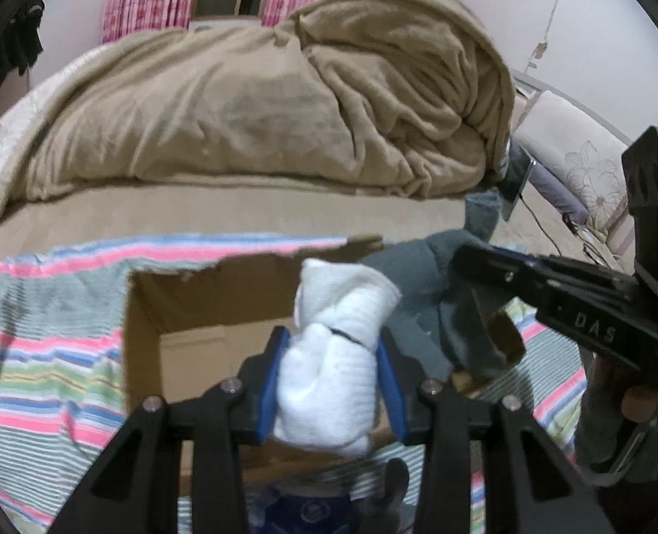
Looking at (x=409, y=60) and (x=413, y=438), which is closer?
(x=413, y=438)

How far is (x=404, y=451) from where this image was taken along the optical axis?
0.521ft

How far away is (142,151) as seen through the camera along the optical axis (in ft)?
0.916

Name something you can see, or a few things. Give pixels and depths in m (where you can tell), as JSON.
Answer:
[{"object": "white socks", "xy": [332, 363], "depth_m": 0.091}, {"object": "open cardboard box", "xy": [164, 336], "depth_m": 0.171}, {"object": "striped cloth", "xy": [45, 349]}]

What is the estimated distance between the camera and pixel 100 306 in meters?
0.178

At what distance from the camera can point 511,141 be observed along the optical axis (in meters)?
0.565

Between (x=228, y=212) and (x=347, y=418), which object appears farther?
(x=228, y=212)

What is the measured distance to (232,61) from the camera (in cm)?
31.5

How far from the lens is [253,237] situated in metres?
0.256

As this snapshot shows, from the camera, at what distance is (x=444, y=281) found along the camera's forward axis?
16.4 cm

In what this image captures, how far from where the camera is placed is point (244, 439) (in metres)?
0.063

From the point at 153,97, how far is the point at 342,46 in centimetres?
31.3

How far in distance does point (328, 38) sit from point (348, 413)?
20.91 inches

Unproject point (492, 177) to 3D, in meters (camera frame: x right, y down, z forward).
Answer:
(0.449, -0.246, 0.618)

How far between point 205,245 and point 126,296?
11.3 centimetres

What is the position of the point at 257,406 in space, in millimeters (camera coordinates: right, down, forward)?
(-21, 41, 70)

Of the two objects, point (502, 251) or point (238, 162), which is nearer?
point (502, 251)

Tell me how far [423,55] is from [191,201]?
41.2 cm
